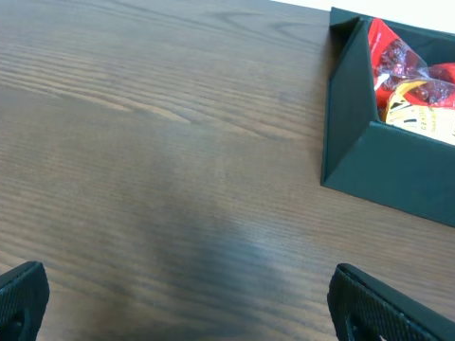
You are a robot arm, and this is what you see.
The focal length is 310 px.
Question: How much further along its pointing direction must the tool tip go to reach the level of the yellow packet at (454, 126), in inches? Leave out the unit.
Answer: 6.5

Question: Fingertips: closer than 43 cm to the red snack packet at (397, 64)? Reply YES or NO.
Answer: YES

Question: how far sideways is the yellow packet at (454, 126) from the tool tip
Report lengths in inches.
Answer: right by 8.5

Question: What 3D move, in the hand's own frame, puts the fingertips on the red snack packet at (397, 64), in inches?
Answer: right by 8.2, up by 1.3, forward by 9.7

